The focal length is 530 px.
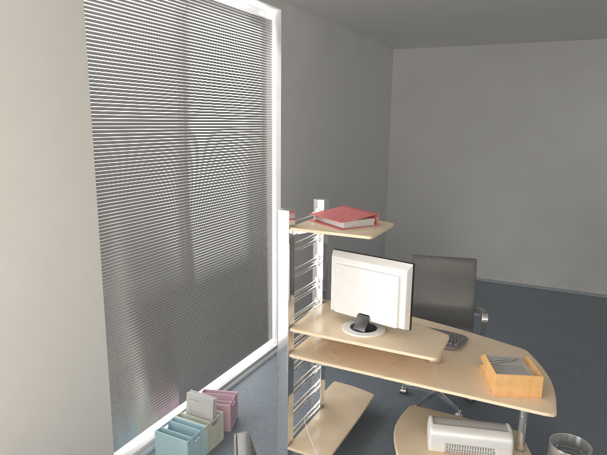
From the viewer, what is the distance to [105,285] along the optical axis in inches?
116

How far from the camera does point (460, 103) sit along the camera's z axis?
6710 millimetres

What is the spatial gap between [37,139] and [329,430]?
2357mm

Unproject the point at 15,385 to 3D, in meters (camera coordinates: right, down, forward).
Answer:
(-1.33, 0.73, 2.43)

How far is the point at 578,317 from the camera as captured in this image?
5.66 m

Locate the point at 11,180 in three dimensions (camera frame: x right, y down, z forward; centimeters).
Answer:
(-128, -20, 231)

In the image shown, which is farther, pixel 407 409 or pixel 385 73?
pixel 385 73

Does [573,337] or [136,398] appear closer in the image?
[136,398]

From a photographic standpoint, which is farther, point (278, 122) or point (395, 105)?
point (395, 105)

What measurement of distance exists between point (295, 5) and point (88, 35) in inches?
85.1

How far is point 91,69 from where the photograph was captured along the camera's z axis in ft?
8.92

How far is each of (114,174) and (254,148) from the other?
4.89 feet

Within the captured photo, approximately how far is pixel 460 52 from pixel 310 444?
528 cm

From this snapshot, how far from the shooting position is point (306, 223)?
9.78 ft

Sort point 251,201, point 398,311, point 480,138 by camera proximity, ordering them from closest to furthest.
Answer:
point 398,311 → point 251,201 → point 480,138

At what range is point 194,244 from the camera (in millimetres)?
3644

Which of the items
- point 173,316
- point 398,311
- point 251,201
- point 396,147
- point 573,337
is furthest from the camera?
point 396,147

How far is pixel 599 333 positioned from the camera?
17.2ft

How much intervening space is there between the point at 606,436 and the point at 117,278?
3318 mm

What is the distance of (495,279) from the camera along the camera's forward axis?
690 centimetres

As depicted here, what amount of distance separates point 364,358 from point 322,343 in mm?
306

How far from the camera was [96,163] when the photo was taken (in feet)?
9.24

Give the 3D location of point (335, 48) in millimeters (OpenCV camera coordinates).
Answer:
(325, -1799, 5291)
